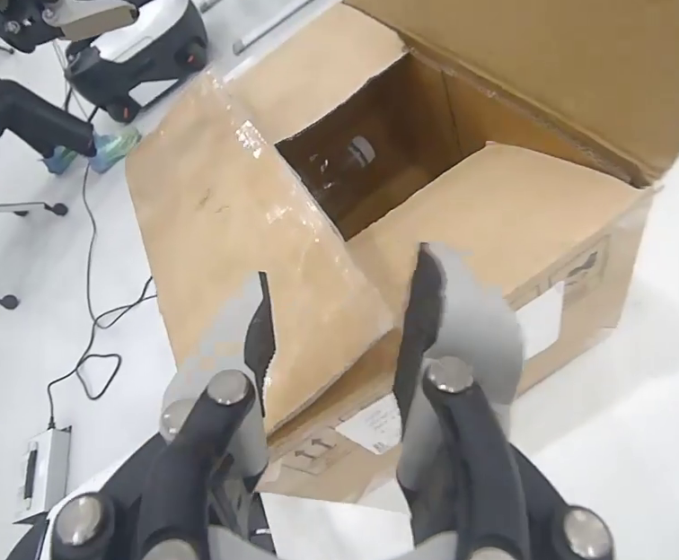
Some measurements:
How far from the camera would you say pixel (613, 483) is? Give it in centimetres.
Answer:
26.2 cm
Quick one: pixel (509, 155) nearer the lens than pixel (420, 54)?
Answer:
Yep
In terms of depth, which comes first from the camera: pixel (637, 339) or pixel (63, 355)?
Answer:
Pixel (637, 339)
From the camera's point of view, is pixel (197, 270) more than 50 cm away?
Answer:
Nope
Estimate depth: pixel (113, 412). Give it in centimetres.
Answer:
127.9 cm
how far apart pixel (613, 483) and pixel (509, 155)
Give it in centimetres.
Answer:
21.5 cm
